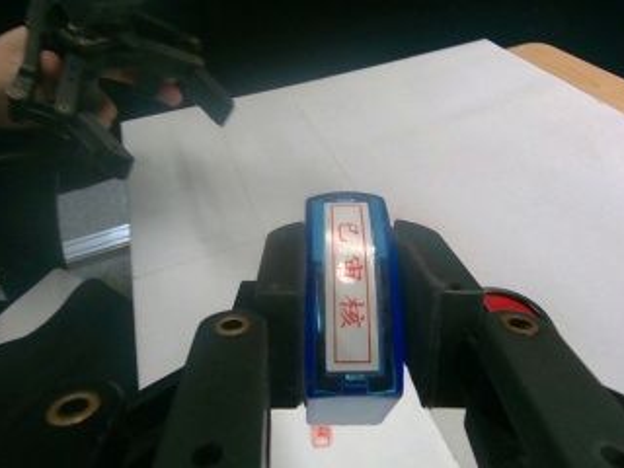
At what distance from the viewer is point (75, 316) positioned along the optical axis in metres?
0.353

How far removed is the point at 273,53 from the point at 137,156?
31.0 centimetres

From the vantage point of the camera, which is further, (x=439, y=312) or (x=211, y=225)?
(x=211, y=225)

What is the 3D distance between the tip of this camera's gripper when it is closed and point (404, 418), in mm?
163

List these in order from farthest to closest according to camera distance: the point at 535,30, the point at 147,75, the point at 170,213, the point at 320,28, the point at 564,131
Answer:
the point at 535,30
the point at 320,28
the point at 564,131
the point at 170,213
the point at 147,75

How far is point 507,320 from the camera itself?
71mm

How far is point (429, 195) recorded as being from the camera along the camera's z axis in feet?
1.212

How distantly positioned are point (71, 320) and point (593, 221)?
431mm

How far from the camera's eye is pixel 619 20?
1039mm

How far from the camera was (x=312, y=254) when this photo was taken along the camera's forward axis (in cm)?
9.1

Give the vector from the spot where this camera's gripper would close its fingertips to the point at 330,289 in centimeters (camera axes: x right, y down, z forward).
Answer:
(-0.5, 0.5, -2.5)

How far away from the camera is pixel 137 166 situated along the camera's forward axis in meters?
0.436

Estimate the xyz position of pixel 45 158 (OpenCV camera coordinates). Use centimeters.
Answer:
(-22.7, -6.4, 35.8)

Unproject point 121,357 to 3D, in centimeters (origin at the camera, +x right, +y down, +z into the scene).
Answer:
(-14.0, 9.1, 31.1)

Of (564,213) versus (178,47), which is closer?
(178,47)

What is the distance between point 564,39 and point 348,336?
3.857 ft

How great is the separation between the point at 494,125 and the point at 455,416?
12.33 inches

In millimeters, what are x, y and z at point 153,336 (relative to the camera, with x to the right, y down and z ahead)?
(-109, 70, 290)

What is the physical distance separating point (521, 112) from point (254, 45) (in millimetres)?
389

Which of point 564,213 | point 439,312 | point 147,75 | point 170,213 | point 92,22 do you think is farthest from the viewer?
point 170,213

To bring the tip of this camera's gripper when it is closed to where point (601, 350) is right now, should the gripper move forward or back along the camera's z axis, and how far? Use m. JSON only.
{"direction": "forward", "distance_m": 0.143}

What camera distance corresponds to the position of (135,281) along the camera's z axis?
0.328 meters

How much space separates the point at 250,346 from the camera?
6.5 cm

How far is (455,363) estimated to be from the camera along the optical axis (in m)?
0.077

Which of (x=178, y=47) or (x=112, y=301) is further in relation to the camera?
(x=112, y=301)

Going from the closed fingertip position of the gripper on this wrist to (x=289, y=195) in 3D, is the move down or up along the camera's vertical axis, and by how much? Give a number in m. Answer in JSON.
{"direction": "up", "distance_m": 0.041}
